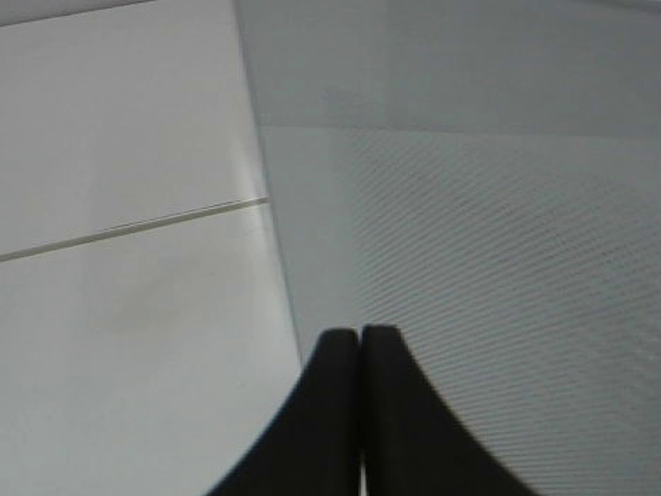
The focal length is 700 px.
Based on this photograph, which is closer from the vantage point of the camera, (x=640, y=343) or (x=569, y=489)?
(x=640, y=343)

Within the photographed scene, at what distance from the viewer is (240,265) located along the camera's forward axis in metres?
0.513

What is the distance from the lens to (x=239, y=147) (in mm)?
661

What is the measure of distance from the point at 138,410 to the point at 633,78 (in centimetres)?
34.1

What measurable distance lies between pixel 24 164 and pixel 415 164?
1.850 feet

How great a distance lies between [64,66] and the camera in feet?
2.912

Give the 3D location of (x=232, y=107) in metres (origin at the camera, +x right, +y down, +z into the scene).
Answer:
(-0.103, -0.148, 0.736)

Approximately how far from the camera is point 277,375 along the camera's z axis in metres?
0.418

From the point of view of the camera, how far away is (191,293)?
0.493 metres

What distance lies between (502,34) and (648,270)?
0.069m

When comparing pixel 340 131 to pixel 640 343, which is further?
pixel 340 131

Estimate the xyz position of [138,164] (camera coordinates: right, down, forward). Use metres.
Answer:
(-0.178, -0.078, 0.657)

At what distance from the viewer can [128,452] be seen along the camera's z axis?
0.389 meters

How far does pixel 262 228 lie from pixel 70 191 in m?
0.199

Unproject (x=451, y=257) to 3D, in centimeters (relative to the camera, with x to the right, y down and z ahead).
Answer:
(4.0, 0.3, 23.2)

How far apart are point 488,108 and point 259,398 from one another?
0.265m

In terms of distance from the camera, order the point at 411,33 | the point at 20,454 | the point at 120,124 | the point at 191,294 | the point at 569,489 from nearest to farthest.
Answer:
the point at 411,33 < the point at 569,489 < the point at 20,454 < the point at 191,294 < the point at 120,124

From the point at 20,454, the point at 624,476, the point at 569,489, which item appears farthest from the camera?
the point at 20,454

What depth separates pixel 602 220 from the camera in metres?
0.177

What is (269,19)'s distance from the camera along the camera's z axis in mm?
239

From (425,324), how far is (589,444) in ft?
0.227

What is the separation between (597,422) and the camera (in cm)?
21.3

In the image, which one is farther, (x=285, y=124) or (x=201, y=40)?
(x=201, y=40)
